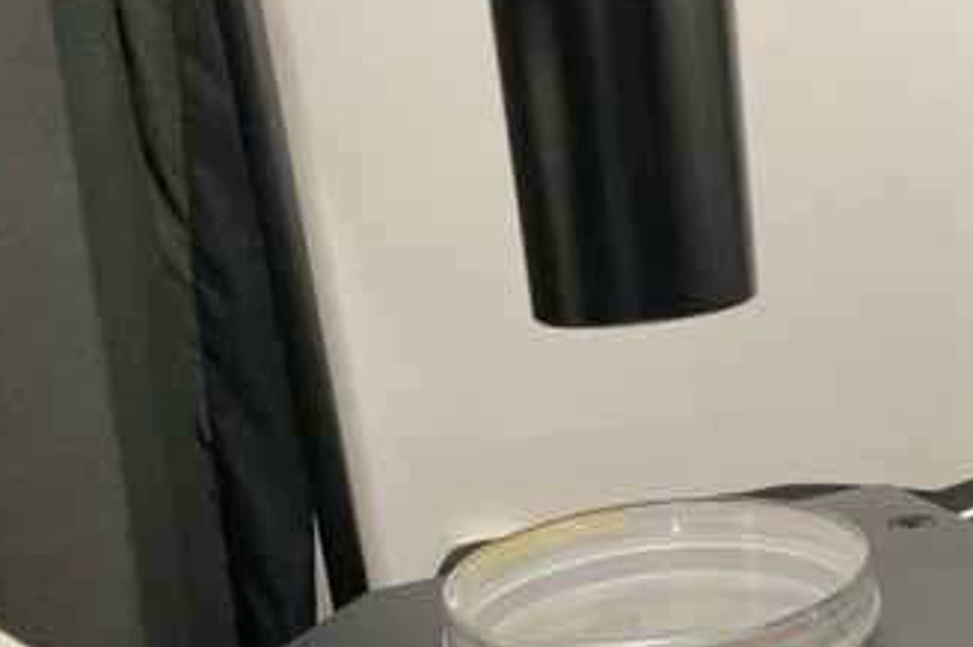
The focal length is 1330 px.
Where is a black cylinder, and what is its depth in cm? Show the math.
Location: (612, 13)
Edge pixels: (509, 121), (736, 96)
Size in pixels = sqrt((736 - 509)^2 + (121 - 96)^2) = 228 px
Actual size ≈ 4.2 cm
Distance from the camera = focal length * actual size / size in pixels = 1330 * 4.2 / 228 = 24.5 cm
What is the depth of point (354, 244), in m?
0.97
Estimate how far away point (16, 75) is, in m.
0.76
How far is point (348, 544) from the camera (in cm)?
100.7
